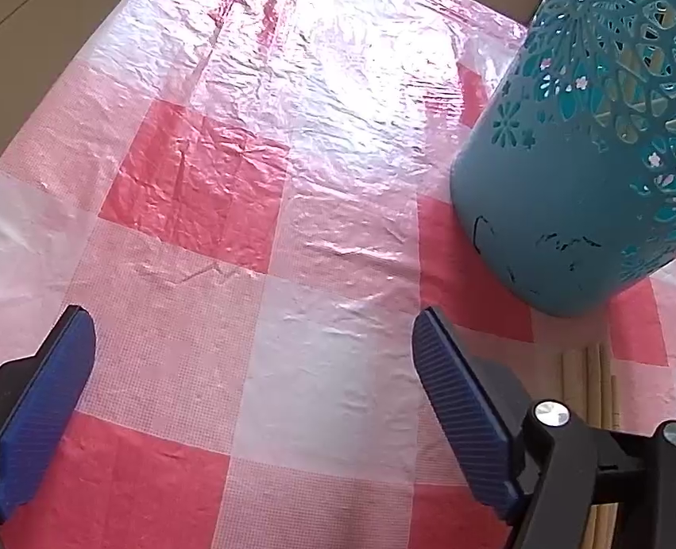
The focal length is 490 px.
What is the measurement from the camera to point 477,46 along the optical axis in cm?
29.0

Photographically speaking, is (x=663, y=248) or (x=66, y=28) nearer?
(x=663, y=248)

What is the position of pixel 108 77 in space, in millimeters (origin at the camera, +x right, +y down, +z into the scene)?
(-82, -70, 152)

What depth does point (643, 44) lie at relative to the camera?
0.108 metres

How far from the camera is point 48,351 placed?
87mm

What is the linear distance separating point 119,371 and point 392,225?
0.109 m

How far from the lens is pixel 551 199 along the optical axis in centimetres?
15.8

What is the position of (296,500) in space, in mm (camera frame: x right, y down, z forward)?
(-8, 61, 121)

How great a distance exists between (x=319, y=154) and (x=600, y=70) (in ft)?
0.354

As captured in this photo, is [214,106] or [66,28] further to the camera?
[66,28]

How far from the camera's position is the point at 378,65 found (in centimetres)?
23.0

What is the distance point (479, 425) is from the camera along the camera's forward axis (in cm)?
9.0

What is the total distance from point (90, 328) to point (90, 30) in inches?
34.66

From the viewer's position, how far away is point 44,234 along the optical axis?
120 millimetres

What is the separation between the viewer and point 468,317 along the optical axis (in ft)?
0.580

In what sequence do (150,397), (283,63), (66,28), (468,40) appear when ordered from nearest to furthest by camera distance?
(150,397) < (283,63) < (468,40) < (66,28)

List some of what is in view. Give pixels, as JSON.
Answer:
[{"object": "teal basket", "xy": [674, 113]}]

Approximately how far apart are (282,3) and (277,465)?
8.50 inches
